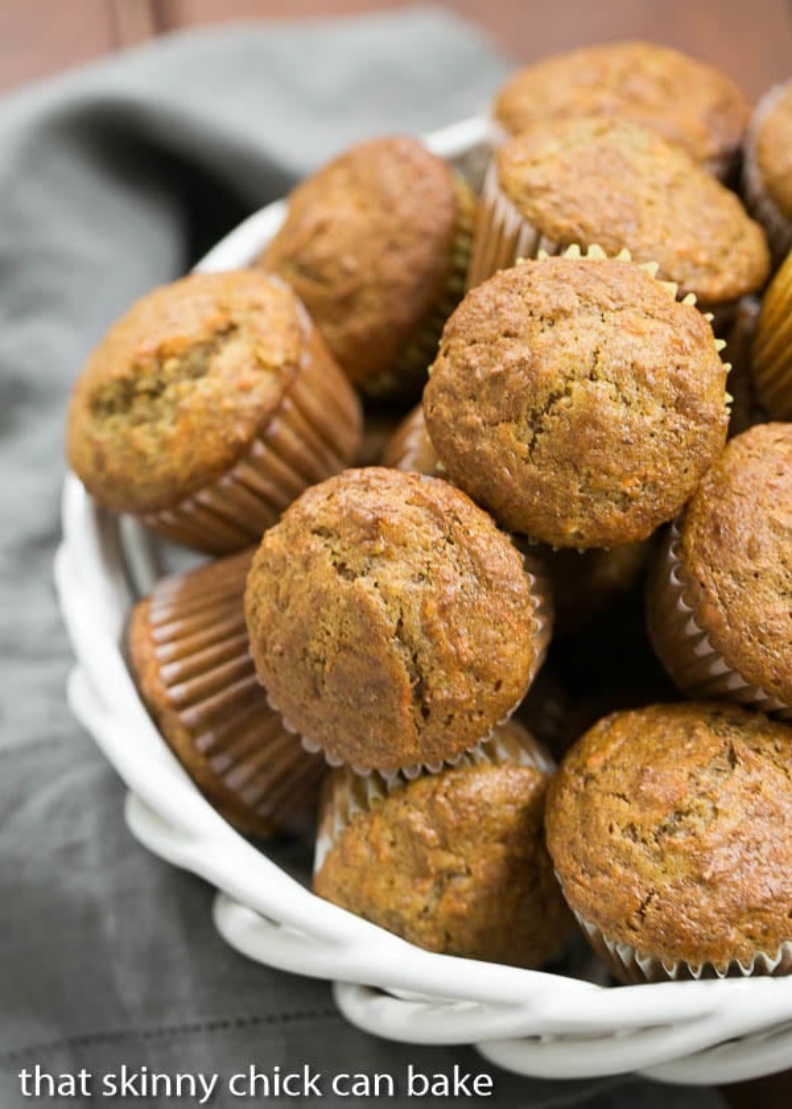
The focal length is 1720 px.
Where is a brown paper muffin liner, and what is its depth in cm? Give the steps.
Pixel: (223, 704)
Endpoints: (176, 577), (273, 831)
Size in the image = √((273 − 176)² + (831 − 577)²) = 272 px
Real size ≈ 6.8 cm
Depth = focal length × real size ÷ size in the image = 1720 × 6.8 ÷ 272 = 43.0 cm
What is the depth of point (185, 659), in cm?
42.9
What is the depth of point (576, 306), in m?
0.37
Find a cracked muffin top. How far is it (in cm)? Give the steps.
Pixel: (577, 399)
Endpoints: (440, 349), (717, 452)
Size in the image = √((717 − 440)² + (452 − 349)²) = 296 px
Real size ≈ 6.3 cm
Depth = focal length × real size ÷ size in the image = 1720 × 6.3 ÷ 296 = 36.6 cm
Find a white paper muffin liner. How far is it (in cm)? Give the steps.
Pixel: (454, 761)
Endpoints: (330, 766), (552, 618)
Size in the image = √((552 − 330)² + (766 − 618)²) = 267 px
Real size ≈ 6.1 cm
Depth = focal length × real size ÷ size in the image = 1720 × 6.1 ÷ 267 = 39.3 cm
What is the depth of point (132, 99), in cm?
54.4
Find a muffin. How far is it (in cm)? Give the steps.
Pixel: (394, 619)
Endpoints: (301, 498), (481, 738)
Size in the image = √((481 − 301)² + (738 − 498)²) = 300 px
Real size ≈ 6.5 cm
Depth = focal length × real size ÷ size in the image = 1720 × 6.5 ÷ 300 = 37.3 cm
